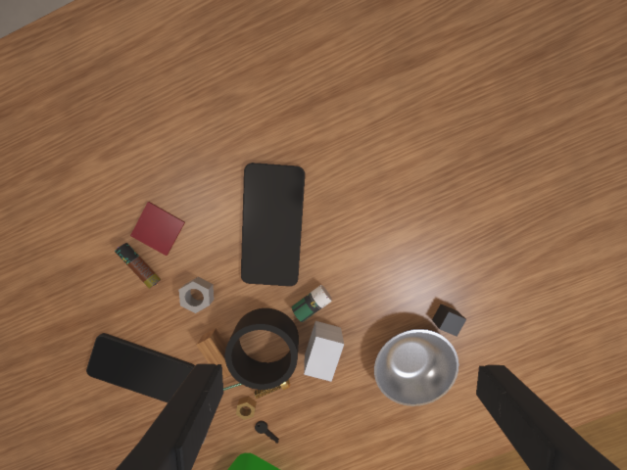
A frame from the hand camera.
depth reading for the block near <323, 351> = 412 mm
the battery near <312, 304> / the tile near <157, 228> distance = 225 mm
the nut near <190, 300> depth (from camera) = 433 mm
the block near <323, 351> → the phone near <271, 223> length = 177 mm
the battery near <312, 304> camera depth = 419 mm
